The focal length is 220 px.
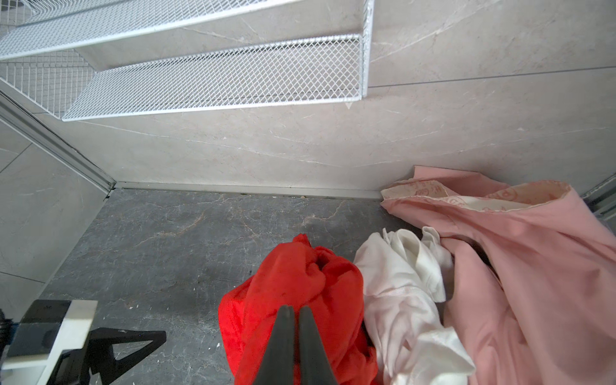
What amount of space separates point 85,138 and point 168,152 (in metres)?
0.225

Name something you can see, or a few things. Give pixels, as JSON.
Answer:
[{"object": "red cloth", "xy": [300, 276]}]

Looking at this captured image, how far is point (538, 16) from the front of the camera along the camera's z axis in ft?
0.740

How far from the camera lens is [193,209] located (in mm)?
548

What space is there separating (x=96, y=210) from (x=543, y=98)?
41.09 inches

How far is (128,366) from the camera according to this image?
10.18 inches

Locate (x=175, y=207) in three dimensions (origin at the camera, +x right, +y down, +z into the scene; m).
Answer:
(-0.311, 0.038, 0.563)

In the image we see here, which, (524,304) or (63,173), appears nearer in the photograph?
(524,304)

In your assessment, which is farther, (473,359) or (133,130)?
(133,130)

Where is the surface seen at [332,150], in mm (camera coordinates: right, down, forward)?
(72, -76, 426)

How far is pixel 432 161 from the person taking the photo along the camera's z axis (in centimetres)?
40.3

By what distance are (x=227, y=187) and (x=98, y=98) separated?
30.0 centimetres

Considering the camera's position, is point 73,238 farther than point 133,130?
Yes

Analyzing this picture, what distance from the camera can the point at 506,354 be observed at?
8.38 inches

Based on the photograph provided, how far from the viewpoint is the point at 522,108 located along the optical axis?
0.302 meters

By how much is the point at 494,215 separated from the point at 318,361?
11.94 inches

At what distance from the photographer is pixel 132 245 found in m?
0.524

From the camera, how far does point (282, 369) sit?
0.200 feet
